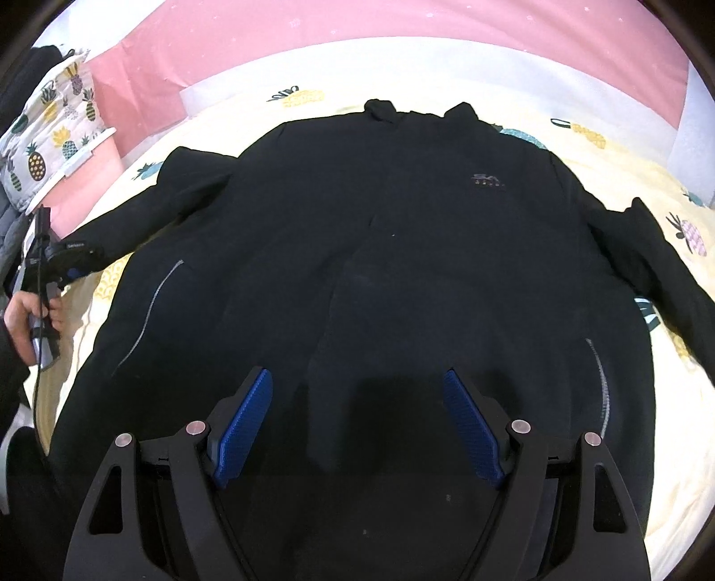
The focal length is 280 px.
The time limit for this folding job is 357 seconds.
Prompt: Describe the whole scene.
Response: A dark garment with long sleeves is spread over a light yellow sheet printed with colorful fruit, and pink and white material runs behind it. On the left, a hand holds a dark handheld device near one sleeve, beside a pillow-like item with a pineapple print. Black gripper parts with blue pads reach in from the bottom.

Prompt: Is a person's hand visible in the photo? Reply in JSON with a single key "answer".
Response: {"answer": "yes"}

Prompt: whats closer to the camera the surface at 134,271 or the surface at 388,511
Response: the surface at 388,511

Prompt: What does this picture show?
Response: A black jacket is laid out flat on a pale yellow fruit-patterned sheet, with the dark jaws of a gripper in the foreground.

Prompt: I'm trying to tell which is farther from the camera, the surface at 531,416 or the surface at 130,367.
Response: the surface at 130,367

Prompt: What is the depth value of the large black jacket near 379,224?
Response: approximately 22.5 cm

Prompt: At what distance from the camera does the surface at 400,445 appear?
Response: approximately 12.3 cm

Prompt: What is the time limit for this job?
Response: 357 seconds

